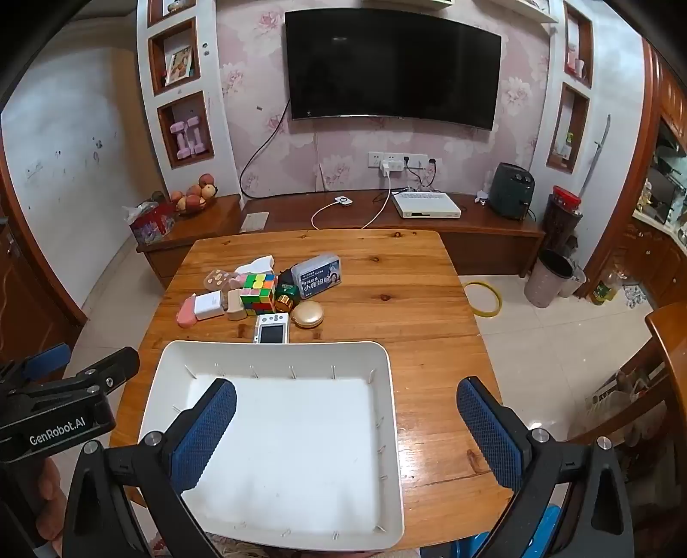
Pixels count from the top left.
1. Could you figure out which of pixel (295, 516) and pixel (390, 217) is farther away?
pixel (390, 217)
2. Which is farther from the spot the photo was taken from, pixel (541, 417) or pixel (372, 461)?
pixel (541, 417)
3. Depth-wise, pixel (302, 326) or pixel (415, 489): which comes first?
pixel (415, 489)
